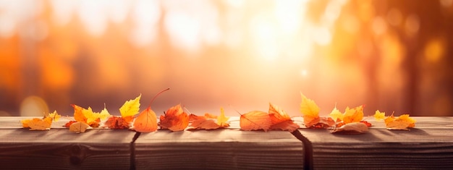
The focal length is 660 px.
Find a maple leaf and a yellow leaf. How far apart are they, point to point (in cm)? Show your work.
Maple leaf: at (147, 118), depth ≈ 126.6 cm
Yellow leaf: at (309, 111), depth ≈ 131.3 cm
Gap across the image ≈ 31.5 cm
Depth gap = 131.3 - 126.6 = 4.7 cm
Total distance = √(gap across the image² + depth gap²) = √(31.5² + 4.7²) = 31.8 cm
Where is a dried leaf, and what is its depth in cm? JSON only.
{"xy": [89, 115], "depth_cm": 134.2}
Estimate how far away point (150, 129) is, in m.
1.251
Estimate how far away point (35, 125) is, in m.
1.277
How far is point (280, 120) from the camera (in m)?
1.285
